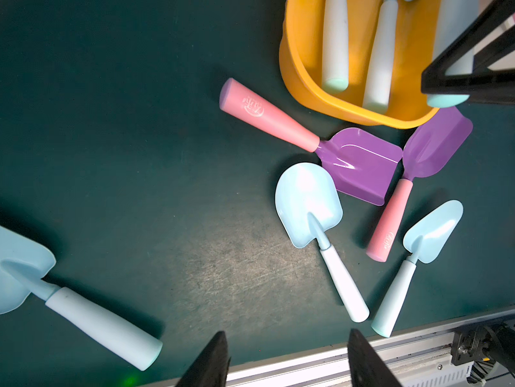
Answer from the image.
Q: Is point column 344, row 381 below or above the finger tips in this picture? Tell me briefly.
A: In the picture, point column 344, row 381 is below the finger tips.
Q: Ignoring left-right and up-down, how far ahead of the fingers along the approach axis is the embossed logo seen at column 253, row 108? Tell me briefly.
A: 0.142 m from the fingertips.
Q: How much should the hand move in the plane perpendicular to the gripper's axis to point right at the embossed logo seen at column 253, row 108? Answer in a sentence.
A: Move 0.031 m to the left and 0.072 m up to align with the embossed logo seen at column 253, row 108.
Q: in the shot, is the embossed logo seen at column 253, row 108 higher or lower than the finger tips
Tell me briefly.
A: The embossed logo seen at column 253, row 108 is higher in the shot.
